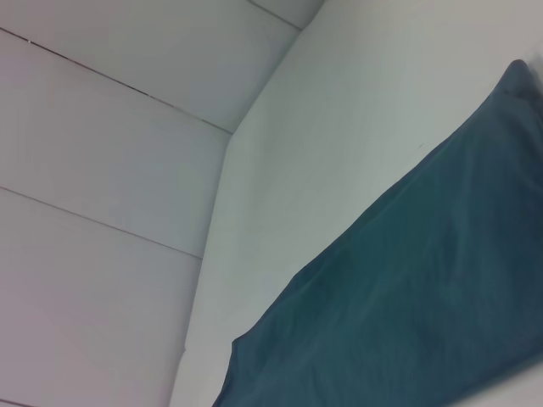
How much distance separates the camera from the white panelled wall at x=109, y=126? 122.9 cm.
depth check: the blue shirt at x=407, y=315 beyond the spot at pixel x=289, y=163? No.
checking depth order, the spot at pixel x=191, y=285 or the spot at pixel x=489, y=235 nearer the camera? The spot at pixel x=489, y=235.
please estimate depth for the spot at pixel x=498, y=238 35.3 cm.
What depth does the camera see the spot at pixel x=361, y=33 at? 77.5 cm.
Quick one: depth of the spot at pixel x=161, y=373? 101.1 cm.
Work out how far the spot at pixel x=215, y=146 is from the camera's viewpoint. 136.0 cm.
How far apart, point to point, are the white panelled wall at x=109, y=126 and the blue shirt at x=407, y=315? 99.2 cm.
